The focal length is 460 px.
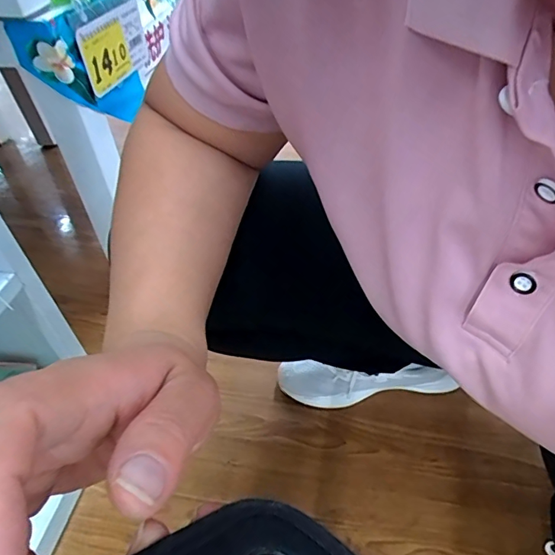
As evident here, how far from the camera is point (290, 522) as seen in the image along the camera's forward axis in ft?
0.521

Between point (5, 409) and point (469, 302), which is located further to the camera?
point (469, 302)

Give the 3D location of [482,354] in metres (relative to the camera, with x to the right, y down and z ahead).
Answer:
(0.108, 0.040, 0.240)

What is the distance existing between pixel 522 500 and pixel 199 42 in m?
0.588

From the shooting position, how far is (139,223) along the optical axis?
0.278 metres

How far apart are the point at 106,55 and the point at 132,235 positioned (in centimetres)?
39.4

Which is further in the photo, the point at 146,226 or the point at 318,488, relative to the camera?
the point at 318,488

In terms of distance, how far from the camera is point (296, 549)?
151 mm

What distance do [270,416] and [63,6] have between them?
0.547 m

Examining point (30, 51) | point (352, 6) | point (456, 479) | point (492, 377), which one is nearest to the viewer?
point (352, 6)

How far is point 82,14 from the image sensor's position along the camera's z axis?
20.00 inches

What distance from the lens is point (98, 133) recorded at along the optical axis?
586 mm

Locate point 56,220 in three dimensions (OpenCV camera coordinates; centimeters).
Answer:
(-48.7, -12.5, 102.5)

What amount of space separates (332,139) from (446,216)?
6.8 cm

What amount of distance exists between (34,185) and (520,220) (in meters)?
1.121

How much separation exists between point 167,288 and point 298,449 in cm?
43.1

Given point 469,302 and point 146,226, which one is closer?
point 469,302

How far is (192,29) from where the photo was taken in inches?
10.02

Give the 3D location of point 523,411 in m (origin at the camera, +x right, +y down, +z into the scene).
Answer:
(0.123, 0.067, 0.226)

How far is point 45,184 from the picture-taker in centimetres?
109.0

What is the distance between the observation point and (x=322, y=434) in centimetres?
61.6

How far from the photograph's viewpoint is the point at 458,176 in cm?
20.2

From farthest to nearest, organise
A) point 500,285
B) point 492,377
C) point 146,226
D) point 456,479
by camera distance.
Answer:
point 456,479, point 146,226, point 492,377, point 500,285
